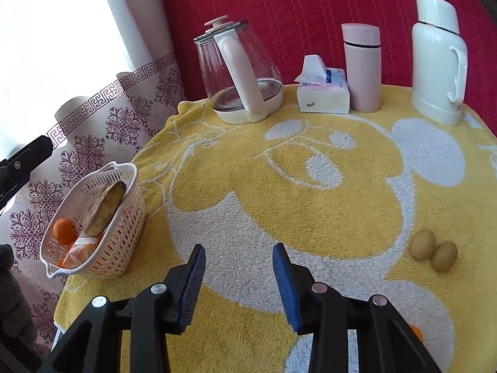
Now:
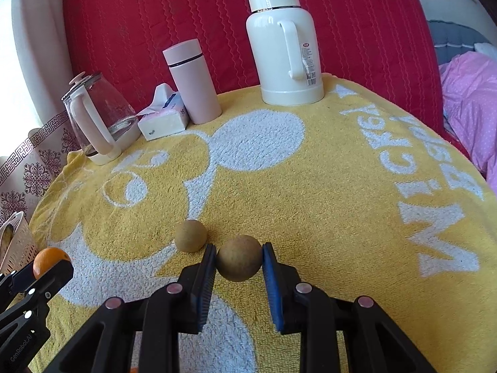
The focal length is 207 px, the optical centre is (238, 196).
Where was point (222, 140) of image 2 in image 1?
[405, 143]
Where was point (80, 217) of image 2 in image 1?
[230, 185]
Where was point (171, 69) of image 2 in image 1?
[347, 46]
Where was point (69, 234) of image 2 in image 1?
[214, 205]
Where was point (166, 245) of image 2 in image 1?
[390, 247]
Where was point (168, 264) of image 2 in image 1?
[396, 267]
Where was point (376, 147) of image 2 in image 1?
out of view
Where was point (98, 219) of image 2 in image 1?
[269, 194]
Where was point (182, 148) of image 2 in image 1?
[366, 137]
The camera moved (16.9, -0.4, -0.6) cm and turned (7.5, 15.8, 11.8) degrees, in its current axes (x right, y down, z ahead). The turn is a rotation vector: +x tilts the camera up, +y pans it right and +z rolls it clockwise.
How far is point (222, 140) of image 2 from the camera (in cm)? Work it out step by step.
In image 1: (405, 143)
Lens distortion: too large to triangulate
Depth ≈ 27.6 cm
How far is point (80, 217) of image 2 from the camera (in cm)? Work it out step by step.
In image 1: (230, 185)
Lens distortion: too large to triangulate
Depth ≈ 25.1 cm
